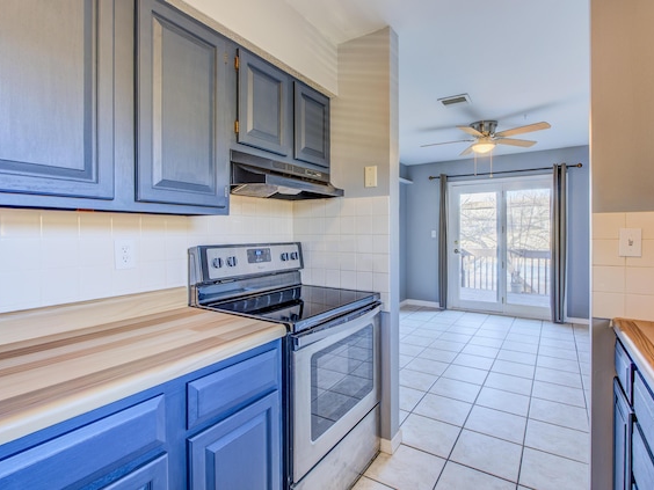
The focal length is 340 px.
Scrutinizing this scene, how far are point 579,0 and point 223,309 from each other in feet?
7.72

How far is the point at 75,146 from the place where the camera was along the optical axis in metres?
1.09

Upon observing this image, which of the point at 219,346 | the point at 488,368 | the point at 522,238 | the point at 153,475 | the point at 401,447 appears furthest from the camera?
the point at 522,238

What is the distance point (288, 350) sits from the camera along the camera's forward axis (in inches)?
52.7

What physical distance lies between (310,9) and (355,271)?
4.79 feet

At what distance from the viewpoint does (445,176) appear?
5172 millimetres

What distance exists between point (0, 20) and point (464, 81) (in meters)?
2.62

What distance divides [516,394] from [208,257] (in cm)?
243

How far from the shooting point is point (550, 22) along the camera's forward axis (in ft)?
6.13

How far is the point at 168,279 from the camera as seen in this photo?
5.39 ft

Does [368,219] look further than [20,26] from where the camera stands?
Yes

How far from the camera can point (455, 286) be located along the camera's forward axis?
526cm

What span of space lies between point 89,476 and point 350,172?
5.75 feet

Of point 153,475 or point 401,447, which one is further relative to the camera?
point 401,447

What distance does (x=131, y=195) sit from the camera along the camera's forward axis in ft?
4.06

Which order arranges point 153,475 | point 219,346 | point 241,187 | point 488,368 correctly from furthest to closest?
point 488,368
point 241,187
point 219,346
point 153,475

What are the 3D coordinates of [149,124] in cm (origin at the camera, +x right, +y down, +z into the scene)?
(-64, -44, 127)

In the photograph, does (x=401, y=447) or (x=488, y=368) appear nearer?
(x=401, y=447)

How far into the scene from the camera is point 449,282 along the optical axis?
5269mm

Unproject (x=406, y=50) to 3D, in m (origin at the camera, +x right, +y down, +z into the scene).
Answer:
(0.52, -1.28, 2.21)

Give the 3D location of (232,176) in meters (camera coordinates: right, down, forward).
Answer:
(-0.43, -0.32, 1.61)

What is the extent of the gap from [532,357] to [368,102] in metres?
2.93

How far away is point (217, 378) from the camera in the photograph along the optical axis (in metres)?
1.09
